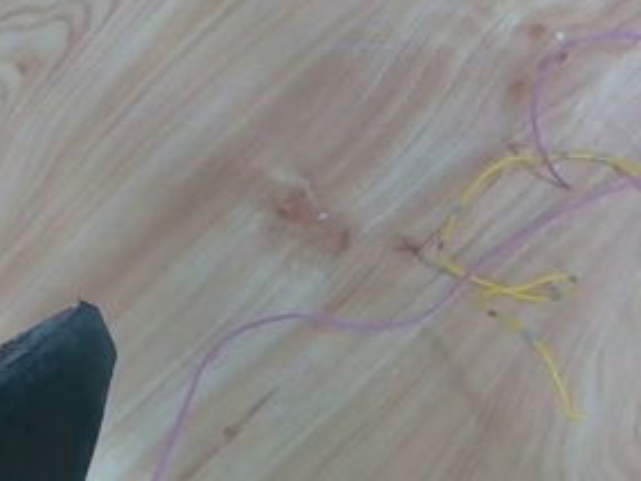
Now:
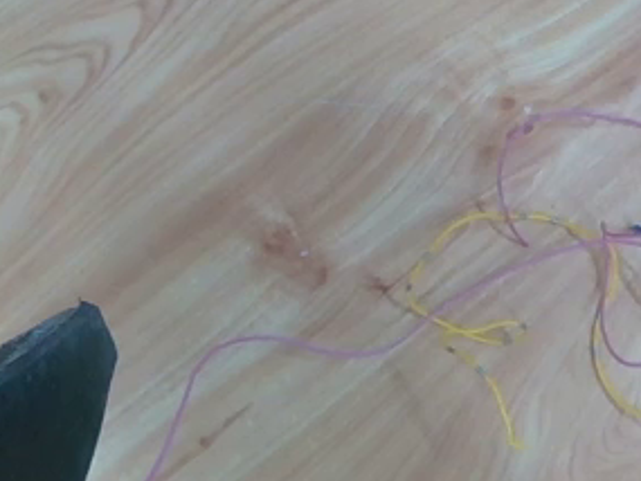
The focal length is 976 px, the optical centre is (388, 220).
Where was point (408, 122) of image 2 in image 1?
[426, 61]
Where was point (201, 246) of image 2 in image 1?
[208, 217]
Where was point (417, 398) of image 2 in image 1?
[460, 367]
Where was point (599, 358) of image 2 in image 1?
out of view
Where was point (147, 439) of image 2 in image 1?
[167, 433]
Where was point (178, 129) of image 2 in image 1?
[173, 90]
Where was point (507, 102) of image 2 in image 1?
[536, 29]
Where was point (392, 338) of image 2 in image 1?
[427, 303]
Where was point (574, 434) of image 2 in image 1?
[638, 394]
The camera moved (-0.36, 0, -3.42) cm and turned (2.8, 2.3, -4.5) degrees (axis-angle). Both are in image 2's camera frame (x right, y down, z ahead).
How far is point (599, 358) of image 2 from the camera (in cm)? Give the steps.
In image 1: out of view, so can't triangulate
Estimated depth ≈ 33.1 cm
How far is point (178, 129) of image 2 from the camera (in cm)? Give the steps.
In image 1: (173, 90)
Lens distortion: small
Without the rotation = (173, 90) rotated by (-2.8, -2.3, 4.5) degrees = (142, 119)
Parallax in x = 142 - 178 = -36 px
Pixels from centre = 142 - 388 = -246 px
Depth = (focal length · move right - pixels from centre · move ahead) / parallax = (976 · (-0.36) - (-246) · (-3.42)) / (-36) = (-351.36 - 841.32) / (-36) = -1192.68 / (-36) = 33.1 cm
